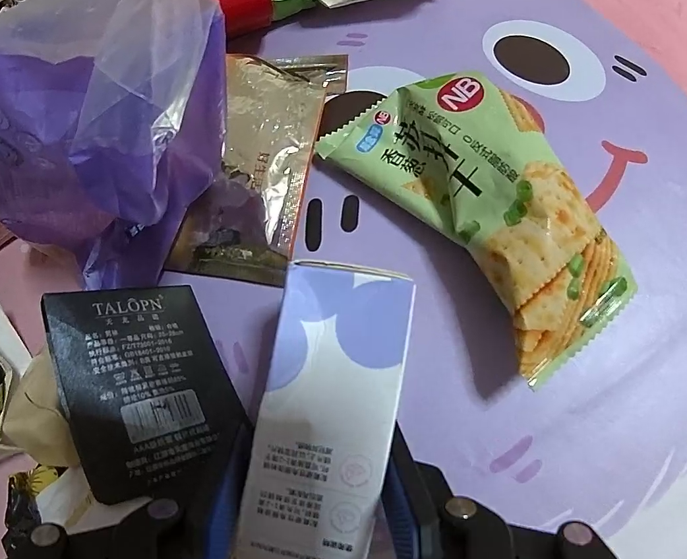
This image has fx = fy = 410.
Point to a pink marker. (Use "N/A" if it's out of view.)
N/A
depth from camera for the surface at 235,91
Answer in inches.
6.6
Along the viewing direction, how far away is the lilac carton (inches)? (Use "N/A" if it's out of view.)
3.8
